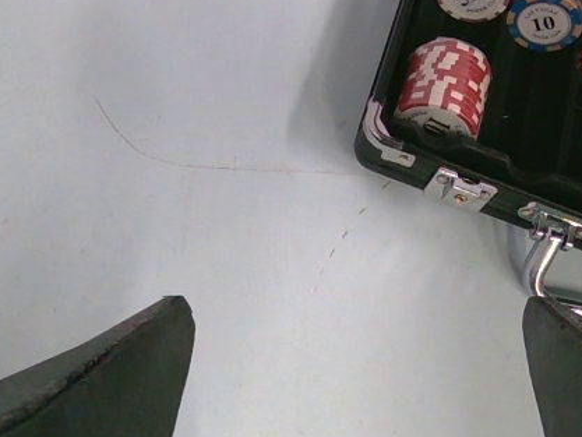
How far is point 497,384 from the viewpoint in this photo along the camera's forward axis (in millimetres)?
259

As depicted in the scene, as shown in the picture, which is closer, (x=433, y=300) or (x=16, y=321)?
(x=16, y=321)

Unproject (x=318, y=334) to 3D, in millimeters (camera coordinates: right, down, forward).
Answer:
(13, 50, 258)

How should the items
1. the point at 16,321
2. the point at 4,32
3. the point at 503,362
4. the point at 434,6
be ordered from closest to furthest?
the point at 16,321 → the point at 503,362 → the point at 4,32 → the point at 434,6

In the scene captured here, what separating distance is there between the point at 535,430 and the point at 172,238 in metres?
0.18

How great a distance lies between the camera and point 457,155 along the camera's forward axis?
0.847ft

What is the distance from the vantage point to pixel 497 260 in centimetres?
28.3

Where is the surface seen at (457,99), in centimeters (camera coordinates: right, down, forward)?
(7.3, -5.2, 25.7)

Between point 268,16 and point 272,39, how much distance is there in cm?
1.5

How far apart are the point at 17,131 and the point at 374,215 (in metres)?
0.16

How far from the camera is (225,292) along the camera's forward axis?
0.850 feet

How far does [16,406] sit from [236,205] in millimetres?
193

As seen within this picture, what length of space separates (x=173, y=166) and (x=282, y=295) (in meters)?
0.08

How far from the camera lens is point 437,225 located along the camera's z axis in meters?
0.29

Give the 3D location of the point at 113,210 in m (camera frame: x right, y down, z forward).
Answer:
(-0.075, -0.003, 0.267)

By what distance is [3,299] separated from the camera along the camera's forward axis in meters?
0.25

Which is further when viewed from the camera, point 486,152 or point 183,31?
point 183,31

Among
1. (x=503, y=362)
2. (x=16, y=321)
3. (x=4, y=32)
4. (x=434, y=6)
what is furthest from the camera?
(x=434, y=6)

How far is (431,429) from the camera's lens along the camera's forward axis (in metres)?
0.25

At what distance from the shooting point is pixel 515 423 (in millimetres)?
254

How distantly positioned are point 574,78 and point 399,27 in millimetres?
99

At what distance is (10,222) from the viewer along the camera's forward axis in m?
0.26

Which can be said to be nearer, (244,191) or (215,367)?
(215,367)
